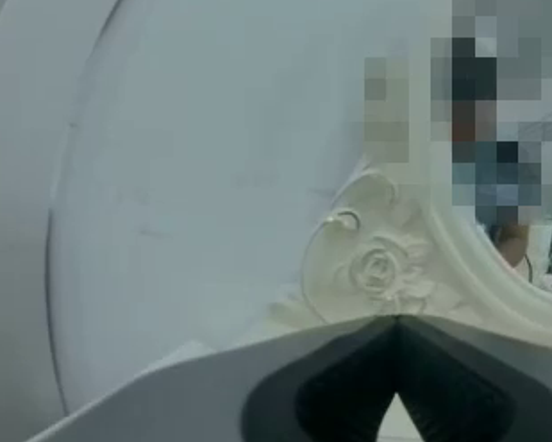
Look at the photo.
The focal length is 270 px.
Between the surface at <208, 38> and the surface at <422, 394>, which is nearer the lens?
(A) the surface at <208, 38> (B) the surface at <422, 394>
B
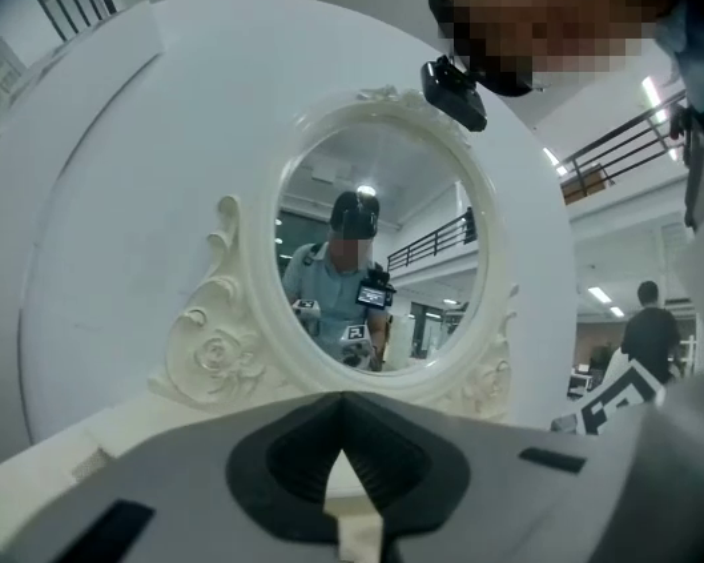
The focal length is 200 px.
Between the surface at <298, 360> and the surface at <184, 184>, which is nearer the lens?
(A) the surface at <184, 184> (B) the surface at <298, 360>
B
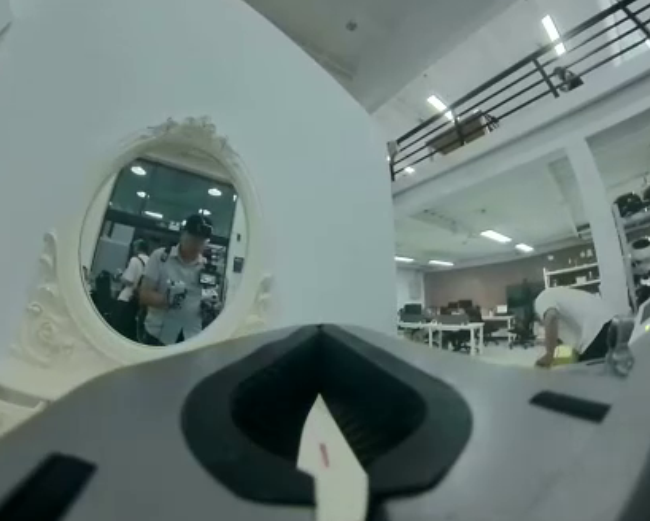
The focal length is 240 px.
Between the surface at <480, 50> and the surface at <522, 70>, which is nearer the lens?
(A) the surface at <522, 70> (B) the surface at <480, 50>
A
